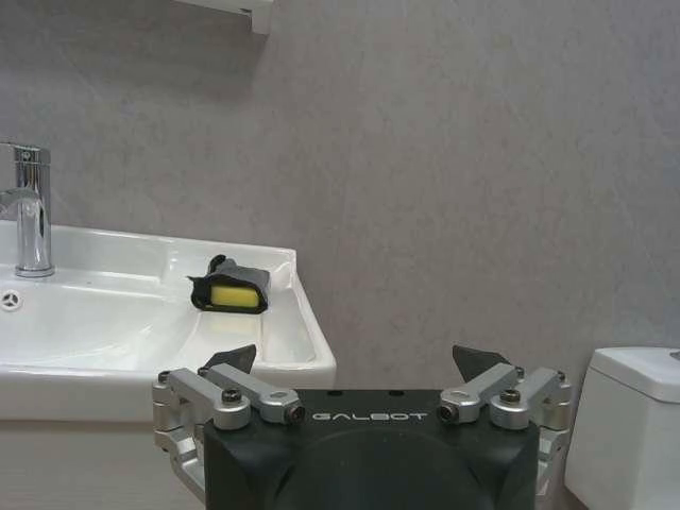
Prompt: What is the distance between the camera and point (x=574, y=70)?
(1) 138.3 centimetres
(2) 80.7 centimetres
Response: (2) 80.7 centimetres

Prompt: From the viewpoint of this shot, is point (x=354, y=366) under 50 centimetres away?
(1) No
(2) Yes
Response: (1) No

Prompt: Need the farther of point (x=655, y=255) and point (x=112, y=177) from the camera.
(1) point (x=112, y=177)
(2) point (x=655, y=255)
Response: (2) point (x=655, y=255)

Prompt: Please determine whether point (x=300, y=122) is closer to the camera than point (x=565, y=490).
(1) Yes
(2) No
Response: (1) Yes

